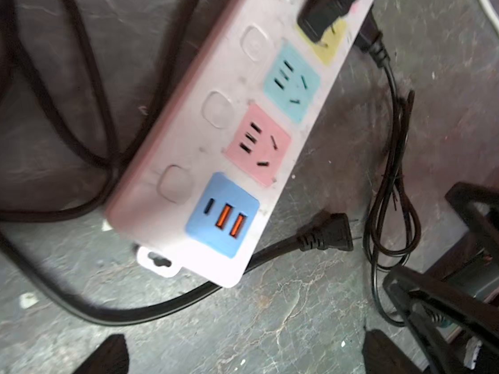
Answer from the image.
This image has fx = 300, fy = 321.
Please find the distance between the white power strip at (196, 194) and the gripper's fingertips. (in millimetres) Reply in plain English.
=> Approximately 74 millimetres.
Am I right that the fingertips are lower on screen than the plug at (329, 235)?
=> Yes.
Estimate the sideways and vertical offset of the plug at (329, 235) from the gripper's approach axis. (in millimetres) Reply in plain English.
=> You'd move 63 millimetres right and 50 millimetres down.
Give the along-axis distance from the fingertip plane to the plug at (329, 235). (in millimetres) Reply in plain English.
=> 119 millimetres from the fingertips.
